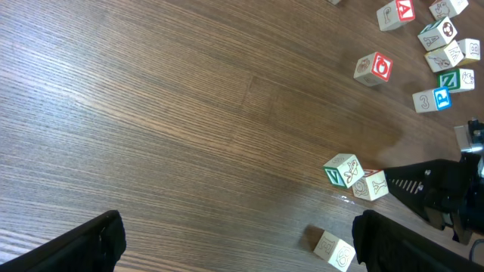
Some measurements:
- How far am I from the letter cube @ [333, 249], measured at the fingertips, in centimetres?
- ~23 centimetres
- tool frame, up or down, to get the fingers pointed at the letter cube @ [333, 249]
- down
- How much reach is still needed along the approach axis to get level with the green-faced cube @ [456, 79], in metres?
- ~0.29 metres
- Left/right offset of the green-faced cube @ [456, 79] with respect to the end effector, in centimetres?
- 31 centimetres right
